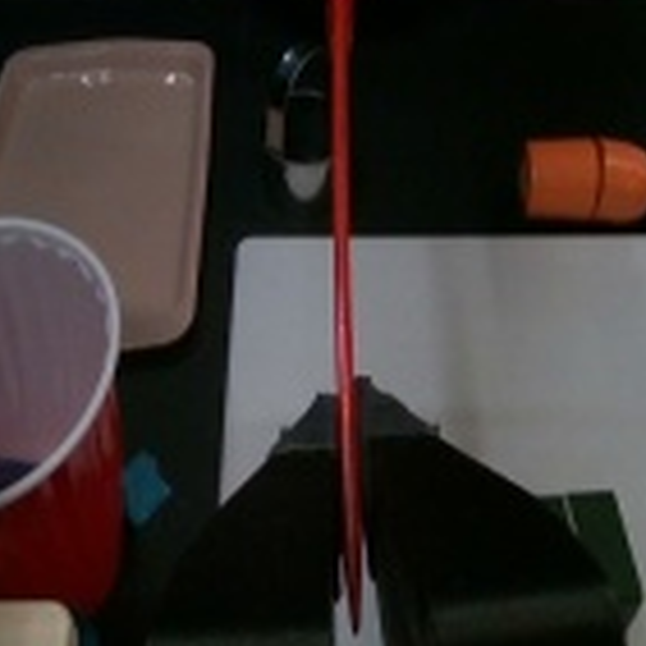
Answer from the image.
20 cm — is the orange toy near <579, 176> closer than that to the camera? No
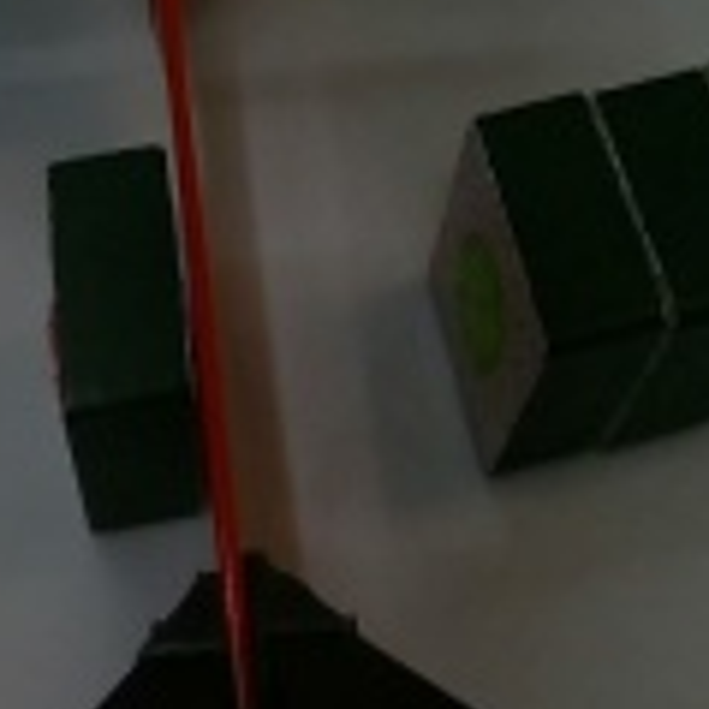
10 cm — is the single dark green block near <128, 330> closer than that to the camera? No
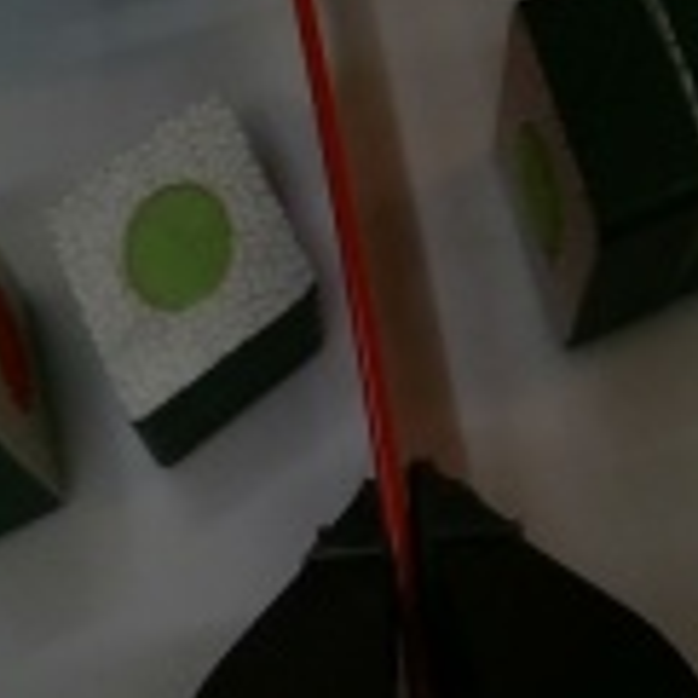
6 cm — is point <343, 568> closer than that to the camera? No
